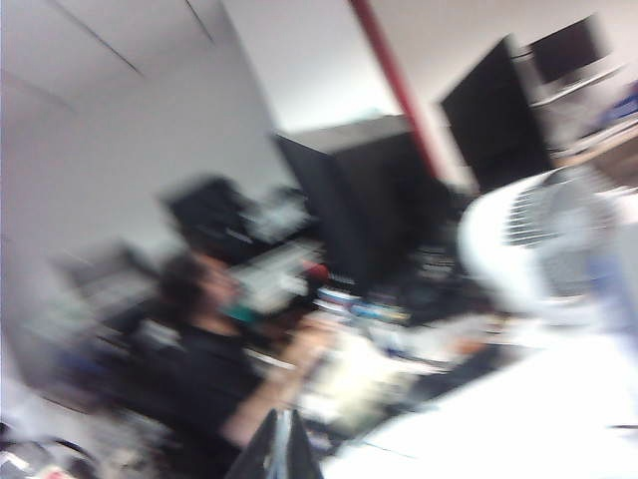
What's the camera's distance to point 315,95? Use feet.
9.7 ft.
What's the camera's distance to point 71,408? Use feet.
8.0 ft.
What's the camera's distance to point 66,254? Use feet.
10.6 ft.
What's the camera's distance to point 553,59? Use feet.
10.5 ft.
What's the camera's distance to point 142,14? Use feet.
8.8 ft.
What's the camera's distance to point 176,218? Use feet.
10.5 ft.
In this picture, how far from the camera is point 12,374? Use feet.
9.1 ft.
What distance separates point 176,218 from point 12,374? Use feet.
4.5 ft.
